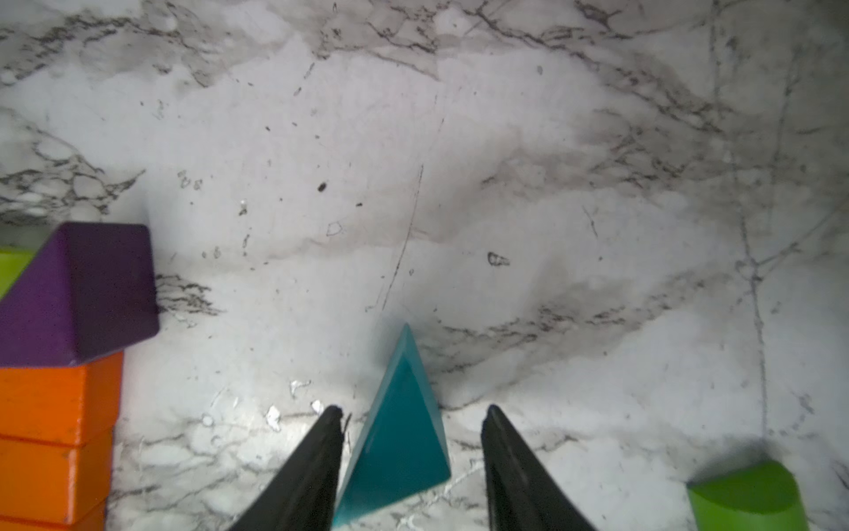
Asked which side of the lime-green stub near (750, 500) the teal triangle near (399, 458) is on, which answer would be a lie, right or left?

Right.

To centre the lime-green stub near (750, 500) in the photo, should the camera be panned right or left?

Right.

